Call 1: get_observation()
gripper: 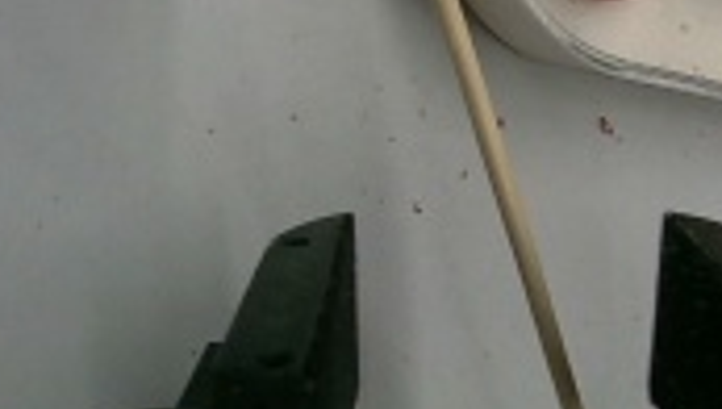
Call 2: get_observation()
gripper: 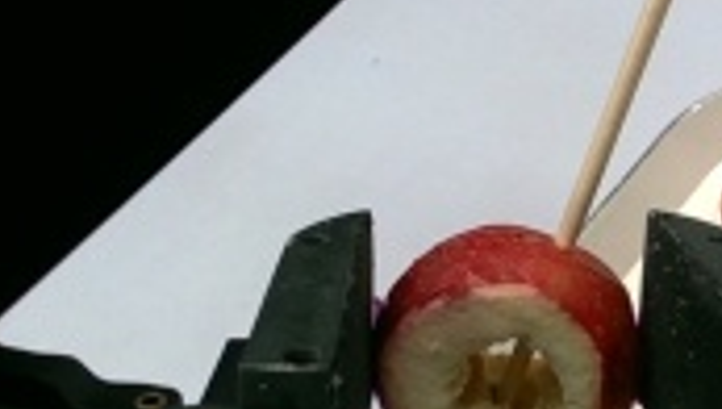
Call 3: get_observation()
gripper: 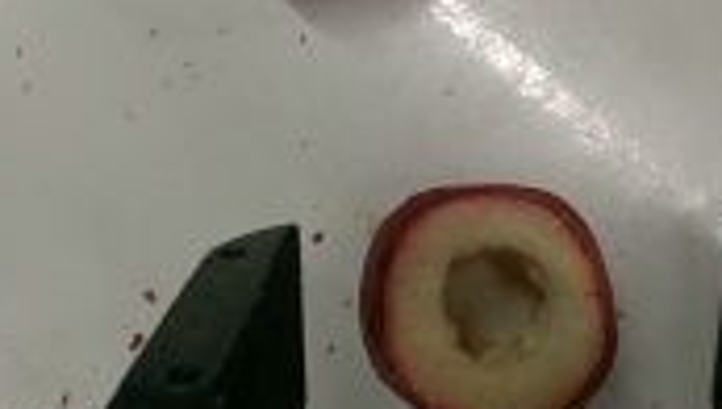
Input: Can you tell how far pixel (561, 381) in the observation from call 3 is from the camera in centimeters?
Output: 9.8
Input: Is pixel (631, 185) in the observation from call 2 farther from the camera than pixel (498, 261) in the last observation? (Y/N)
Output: Y
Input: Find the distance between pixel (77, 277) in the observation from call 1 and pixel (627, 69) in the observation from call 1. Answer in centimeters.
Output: 8.6
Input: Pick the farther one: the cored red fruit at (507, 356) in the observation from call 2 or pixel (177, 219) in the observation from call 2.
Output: pixel (177, 219) in the observation from call 2
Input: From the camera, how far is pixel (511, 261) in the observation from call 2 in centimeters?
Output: 8.3
